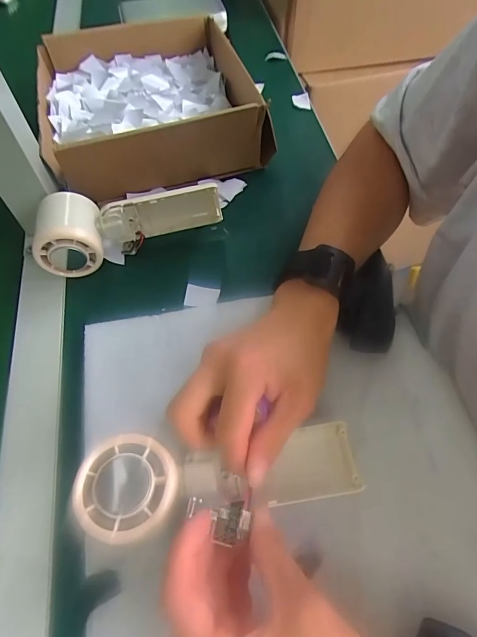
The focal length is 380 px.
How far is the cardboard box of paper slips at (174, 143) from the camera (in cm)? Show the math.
Edges: (36, 109), (268, 109)
Real span ≈ 26.8 cm
Apparent span = 268 − 36 = 232 px
Distance = focal length × real span / apparent span = 380 × 26.8 / 232 = 43.9 cm
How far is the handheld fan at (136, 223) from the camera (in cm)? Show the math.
Edges: (33, 230), (222, 219)
Real span ≈ 17.4 cm
Apparent span = √((222 − 33)² + (230 − 219)²) = 189 px
Distance = focal length × real span / apparent span = 380 × 17.4 / 189 = 35.0 cm
